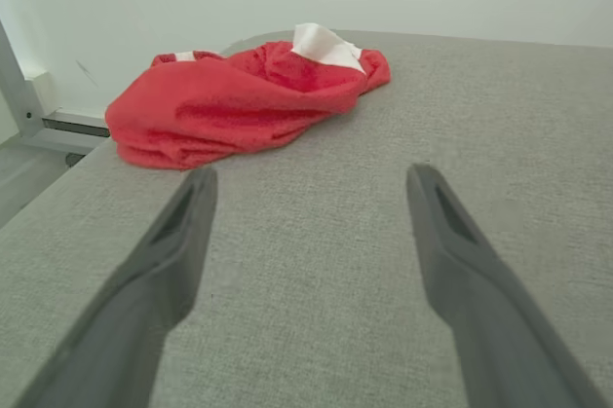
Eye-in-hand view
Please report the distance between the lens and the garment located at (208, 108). 30.9 centimeters
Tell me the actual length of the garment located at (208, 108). 22.6 centimeters
